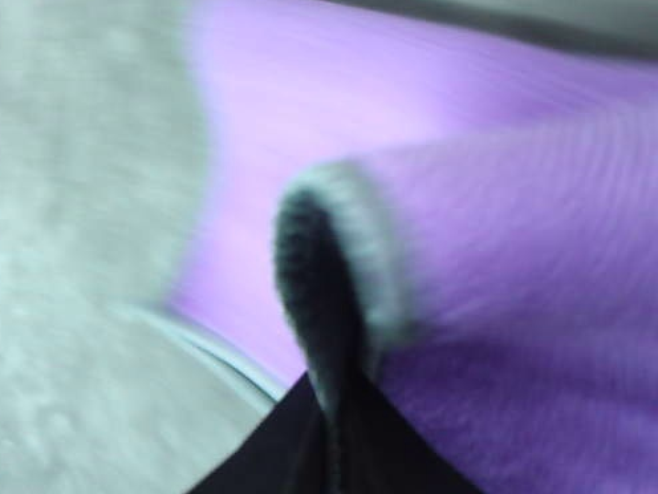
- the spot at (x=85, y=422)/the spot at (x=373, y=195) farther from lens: The spot at (x=85, y=422)
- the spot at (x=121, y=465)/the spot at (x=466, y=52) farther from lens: The spot at (x=121, y=465)
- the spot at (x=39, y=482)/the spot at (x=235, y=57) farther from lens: The spot at (x=39, y=482)
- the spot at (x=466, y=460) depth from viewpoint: 0.122 metres
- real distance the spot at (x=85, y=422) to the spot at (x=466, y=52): 0.247 metres
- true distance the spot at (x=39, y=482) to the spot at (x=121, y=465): 0.091 metres
